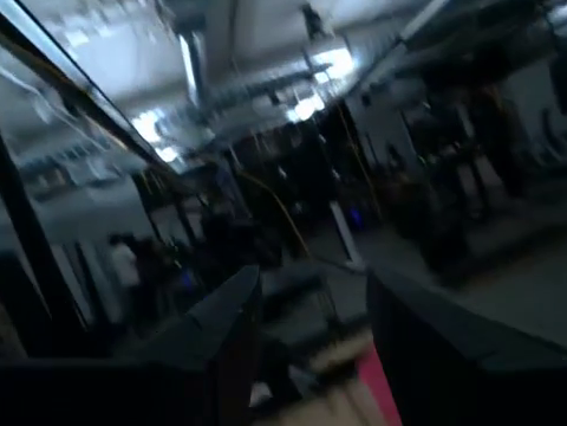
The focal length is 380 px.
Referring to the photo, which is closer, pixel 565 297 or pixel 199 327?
pixel 199 327

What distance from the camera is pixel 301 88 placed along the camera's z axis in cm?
505.9

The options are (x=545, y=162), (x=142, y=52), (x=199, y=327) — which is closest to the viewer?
(x=199, y=327)

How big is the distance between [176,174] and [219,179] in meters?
0.54

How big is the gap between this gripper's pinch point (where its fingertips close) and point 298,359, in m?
1.00

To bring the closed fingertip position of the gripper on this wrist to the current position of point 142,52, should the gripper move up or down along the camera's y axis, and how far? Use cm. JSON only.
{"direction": "up", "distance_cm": 157.5}

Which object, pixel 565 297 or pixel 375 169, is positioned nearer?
pixel 565 297

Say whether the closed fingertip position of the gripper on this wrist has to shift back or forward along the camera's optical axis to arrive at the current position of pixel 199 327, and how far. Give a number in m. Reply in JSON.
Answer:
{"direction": "back", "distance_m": 0.040}

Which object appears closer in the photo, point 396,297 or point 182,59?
point 396,297

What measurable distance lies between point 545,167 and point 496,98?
40.28 inches

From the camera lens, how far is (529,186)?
15.509ft

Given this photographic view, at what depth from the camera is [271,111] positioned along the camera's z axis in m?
5.13

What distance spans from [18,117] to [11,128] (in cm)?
16.3

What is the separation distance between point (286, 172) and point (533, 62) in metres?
3.23

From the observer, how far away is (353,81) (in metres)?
5.06

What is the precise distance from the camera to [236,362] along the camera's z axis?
0.07 metres

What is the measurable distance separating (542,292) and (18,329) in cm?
436.8

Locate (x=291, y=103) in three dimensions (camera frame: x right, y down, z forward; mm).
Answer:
(100, -1452, 5109)

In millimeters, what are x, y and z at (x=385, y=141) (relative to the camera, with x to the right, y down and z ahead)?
(1346, -942, 5068)

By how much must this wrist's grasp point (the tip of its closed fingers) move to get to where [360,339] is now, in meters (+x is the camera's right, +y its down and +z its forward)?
(0.208, 0.337, 0.973)

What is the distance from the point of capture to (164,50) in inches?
149.29

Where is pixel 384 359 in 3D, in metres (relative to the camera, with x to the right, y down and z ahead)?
(0.024, 0.035, 0.091)

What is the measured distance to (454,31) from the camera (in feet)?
15.56

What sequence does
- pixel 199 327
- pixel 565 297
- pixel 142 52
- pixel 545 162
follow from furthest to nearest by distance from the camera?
pixel 545 162 → pixel 142 52 → pixel 565 297 → pixel 199 327

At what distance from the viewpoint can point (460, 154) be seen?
482.8cm

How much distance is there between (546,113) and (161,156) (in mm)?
4669

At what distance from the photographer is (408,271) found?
13.399 ft
